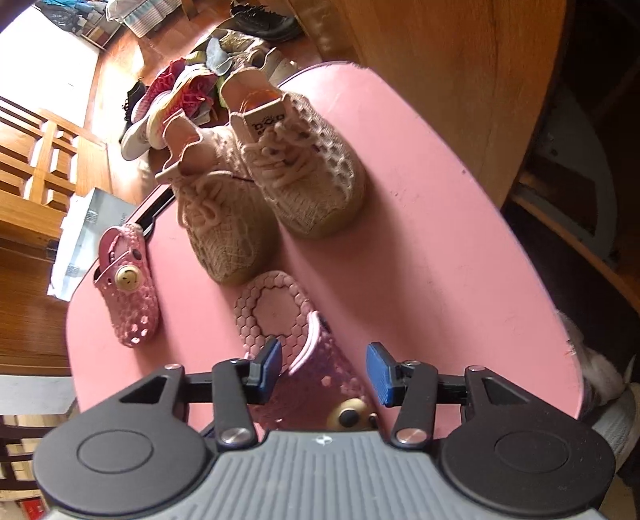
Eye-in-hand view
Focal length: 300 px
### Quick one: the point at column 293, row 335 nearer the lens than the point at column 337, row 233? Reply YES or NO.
YES

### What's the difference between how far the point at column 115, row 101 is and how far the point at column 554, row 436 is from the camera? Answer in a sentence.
Depth difference is 1110 mm.

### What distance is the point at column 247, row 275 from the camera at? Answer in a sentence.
It's 211 mm away.

